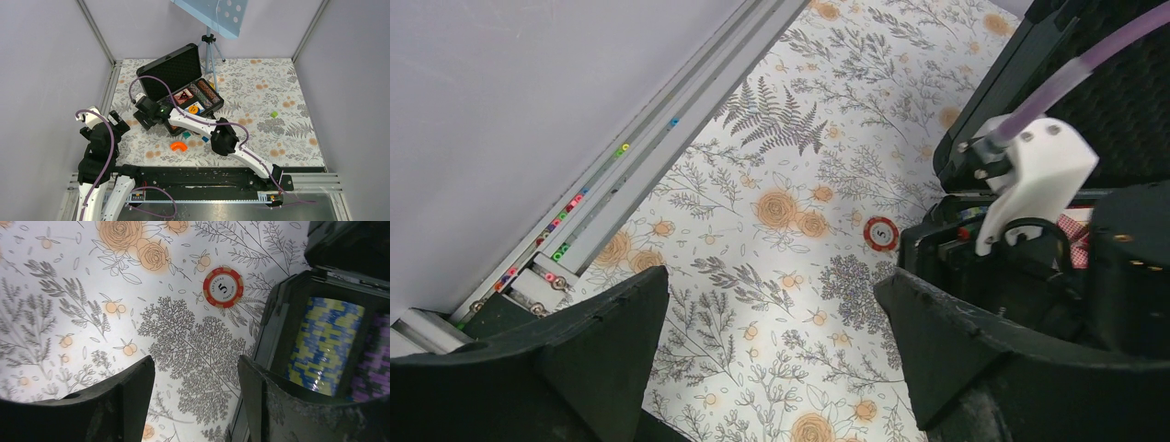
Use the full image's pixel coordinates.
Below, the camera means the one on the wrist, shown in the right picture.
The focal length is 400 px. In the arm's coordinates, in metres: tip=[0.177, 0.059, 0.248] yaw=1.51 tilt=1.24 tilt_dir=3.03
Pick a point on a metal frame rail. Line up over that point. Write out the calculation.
Metal frame rail: pixel (666, 129)
Where the gripper would land: (740, 335)
Gap right in the picture ~ -0.095 m
Gap up in the picture ~ 0.230 m
Picture right, in the arm's axes = (cos(yaw), sin(yaw)) = (cos(1.51), sin(1.51)) = (0.061, 0.998)
Picture up, in the arm's axes = (-sin(yaw), cos(yaw)) = (-0.998, 0.061)
Move = gap right * picture right + gap up * picture up = -0.095 * (0.061, 0.998) + 0.230 * (-0.998, 0.061) = (-0.235, -0.081) m
New position = tip + move = (0.177, 0.059) + (-0.235, -0.081) = (-0.058, -0.022) m
Distance to move = sqrt((-0.235)**2 + (-0.081)**2) = 0.249 m
Already lined up (within 0.02 m)? 0.249 >= 0.02, so no
